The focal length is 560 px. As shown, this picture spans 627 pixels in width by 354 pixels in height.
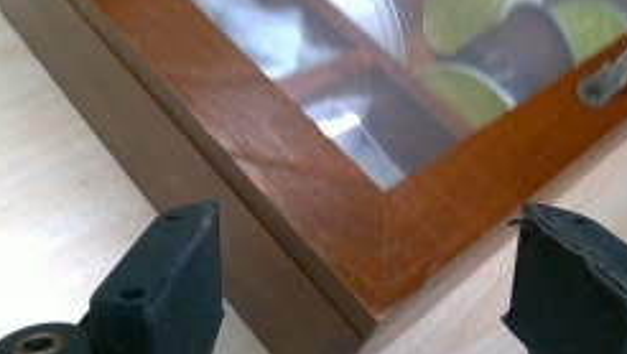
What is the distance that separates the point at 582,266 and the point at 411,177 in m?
0.057

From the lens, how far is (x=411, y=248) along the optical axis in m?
0.120

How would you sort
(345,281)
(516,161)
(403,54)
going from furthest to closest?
1. (403,54)
2. (516,161)
3. (345,281)

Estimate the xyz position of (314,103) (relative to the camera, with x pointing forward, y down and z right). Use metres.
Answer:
(0.153, -0.020, 0.000)

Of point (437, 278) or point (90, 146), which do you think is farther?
point (90, 146)

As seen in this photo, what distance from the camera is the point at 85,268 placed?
0.536 feet

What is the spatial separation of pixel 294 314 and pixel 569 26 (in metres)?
0.147

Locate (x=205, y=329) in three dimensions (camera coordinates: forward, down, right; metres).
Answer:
(0.089, 0.025, -0.018)

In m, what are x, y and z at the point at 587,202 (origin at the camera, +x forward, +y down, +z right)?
(0.221, 0.010, 0.111)

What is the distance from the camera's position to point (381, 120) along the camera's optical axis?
0.155 meters

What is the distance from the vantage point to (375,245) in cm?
11.8

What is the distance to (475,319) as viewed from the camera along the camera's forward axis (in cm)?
17.8

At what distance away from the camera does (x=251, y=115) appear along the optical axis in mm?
133

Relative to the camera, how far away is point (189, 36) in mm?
145

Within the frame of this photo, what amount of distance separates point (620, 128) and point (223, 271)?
126mm

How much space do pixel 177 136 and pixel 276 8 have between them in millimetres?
58

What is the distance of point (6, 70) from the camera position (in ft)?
0.670

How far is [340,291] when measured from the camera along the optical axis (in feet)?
0.373

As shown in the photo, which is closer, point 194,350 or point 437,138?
point 194,350

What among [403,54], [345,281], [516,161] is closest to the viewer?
[345,281]

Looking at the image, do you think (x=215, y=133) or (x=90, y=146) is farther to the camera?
(x=90, y=146)

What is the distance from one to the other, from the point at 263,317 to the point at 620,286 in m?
0.098

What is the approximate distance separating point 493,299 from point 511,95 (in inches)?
2.67
